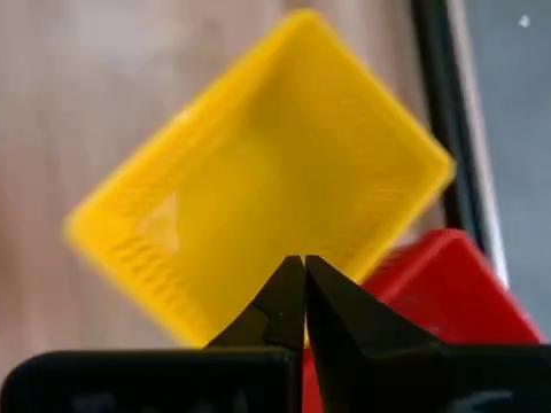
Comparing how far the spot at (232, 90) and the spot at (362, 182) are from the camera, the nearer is the spot at (232, 90).
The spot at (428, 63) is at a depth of two hundred fifty millimetres.
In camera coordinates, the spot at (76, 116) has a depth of two hundred nine millimetres.
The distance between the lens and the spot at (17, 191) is two hundred two millimetres.
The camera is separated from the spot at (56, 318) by two hundred three millimetres.
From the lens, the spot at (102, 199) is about one hundred sixty-four millimetres away.
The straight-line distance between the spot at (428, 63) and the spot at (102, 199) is two hundred eighteen millimetres.
